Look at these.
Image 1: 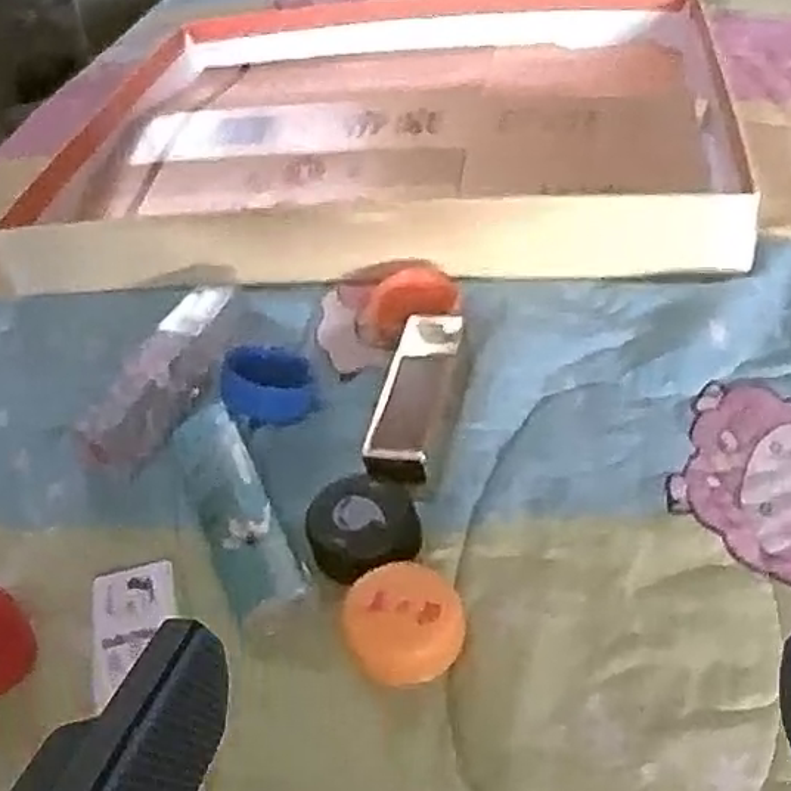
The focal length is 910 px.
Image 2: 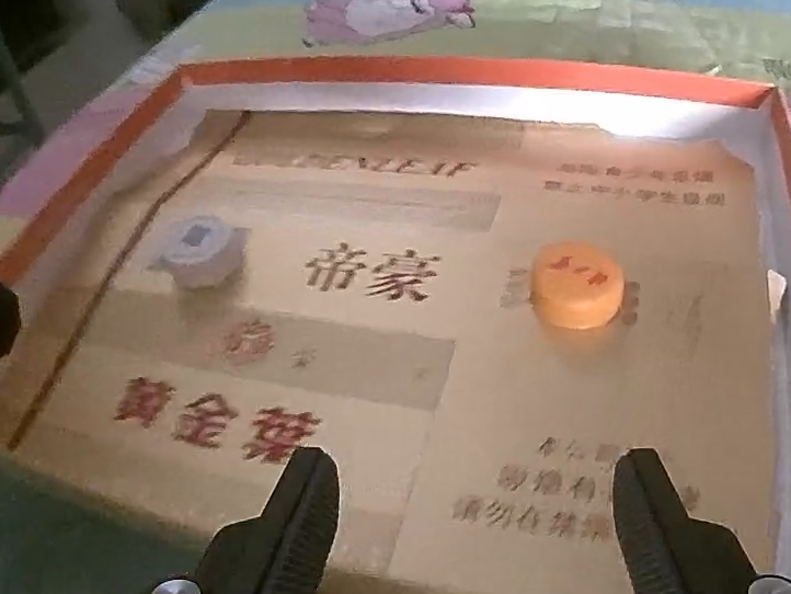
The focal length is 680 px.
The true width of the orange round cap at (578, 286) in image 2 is 0.030 meters.
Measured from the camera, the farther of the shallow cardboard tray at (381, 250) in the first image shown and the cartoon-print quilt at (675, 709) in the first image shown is the shallow cardboard tray.
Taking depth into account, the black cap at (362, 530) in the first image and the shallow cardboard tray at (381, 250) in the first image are 0.125 meters apart.
